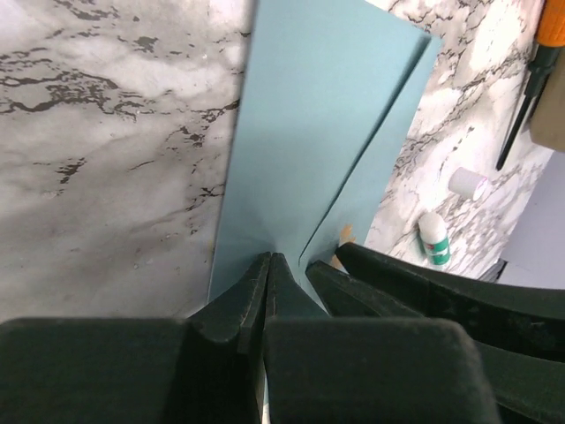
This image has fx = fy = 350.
> distance from fingertips to the orange-handled screwdriver? Answer in cm. Round it.
26 cm.
> distance from fingertips to the envelope? Answer in cm. Round it.
8 cm.
